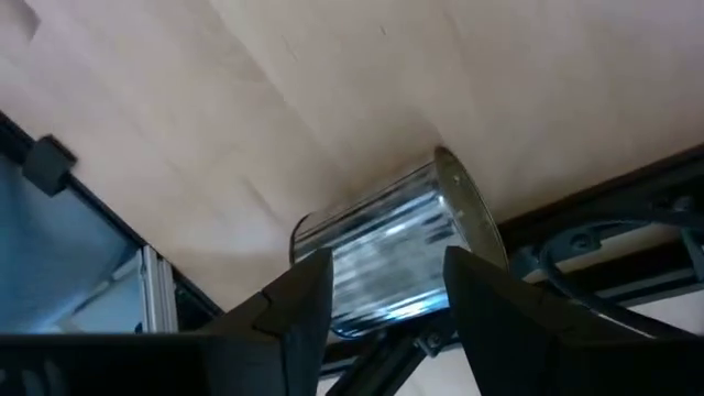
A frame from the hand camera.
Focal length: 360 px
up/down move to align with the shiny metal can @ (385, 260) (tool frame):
down by 3 cm
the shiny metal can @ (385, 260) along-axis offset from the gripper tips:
5 cm
